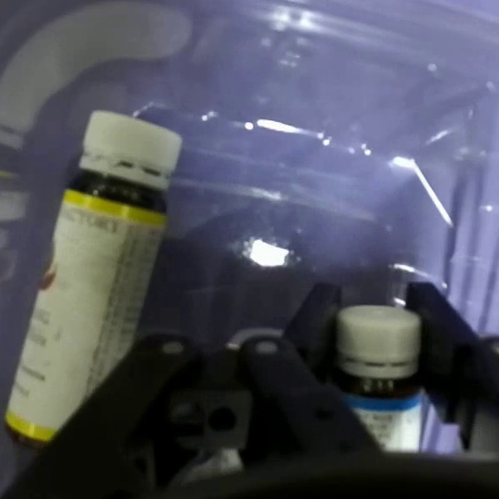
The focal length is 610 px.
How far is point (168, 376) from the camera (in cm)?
11.2
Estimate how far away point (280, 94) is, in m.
0.173
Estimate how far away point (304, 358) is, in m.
0.126
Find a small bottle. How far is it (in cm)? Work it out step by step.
Pixel: (110, 221)
Edge pixels: (46, 272), (143, 298)
Size in pixels = sqrt((143 - 46)**2 + (298 - 272)**2) = 100 px
Physical size ~ 2.4 cm
Distance from the camera = focal length * physical size / size in pixels = 610 * 2.4 / 100 = 14.6 cm
